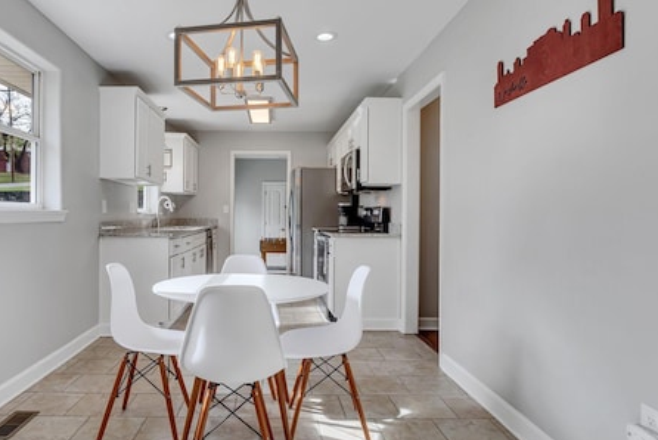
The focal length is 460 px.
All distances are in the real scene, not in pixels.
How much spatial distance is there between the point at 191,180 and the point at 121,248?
7.71 ft

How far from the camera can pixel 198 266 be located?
17.1 feet

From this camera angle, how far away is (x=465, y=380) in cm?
290

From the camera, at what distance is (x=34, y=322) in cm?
272

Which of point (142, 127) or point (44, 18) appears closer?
point (44, 18)

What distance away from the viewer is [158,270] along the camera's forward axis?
3.88 m

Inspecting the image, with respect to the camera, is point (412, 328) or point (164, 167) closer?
point (412, 328)

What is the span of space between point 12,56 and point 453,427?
131 inches

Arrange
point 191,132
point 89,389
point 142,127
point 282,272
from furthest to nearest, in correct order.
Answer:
point 282,272 > point 191,132 > point 142,127 > point 89,389

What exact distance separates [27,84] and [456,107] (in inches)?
112

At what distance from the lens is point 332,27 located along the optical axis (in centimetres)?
320

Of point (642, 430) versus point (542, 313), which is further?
point (542, 313)

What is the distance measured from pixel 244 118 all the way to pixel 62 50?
281cm

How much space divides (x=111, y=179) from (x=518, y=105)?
129 inches

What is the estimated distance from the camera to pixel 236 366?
165 cm

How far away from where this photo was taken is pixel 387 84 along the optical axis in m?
4.65

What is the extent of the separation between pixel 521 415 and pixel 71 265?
120 inches

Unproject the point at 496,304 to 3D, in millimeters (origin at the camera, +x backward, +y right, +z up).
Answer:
(-2550, 874, -453)

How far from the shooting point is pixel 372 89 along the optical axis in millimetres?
4799

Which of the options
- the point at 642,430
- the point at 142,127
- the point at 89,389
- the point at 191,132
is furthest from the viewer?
the point at 191,132

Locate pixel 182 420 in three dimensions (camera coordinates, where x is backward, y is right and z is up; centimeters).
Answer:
(-228, -76, -103)

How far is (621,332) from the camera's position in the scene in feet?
5.52

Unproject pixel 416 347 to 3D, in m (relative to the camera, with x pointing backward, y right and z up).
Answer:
(-3.75, 0.68, -1.02)
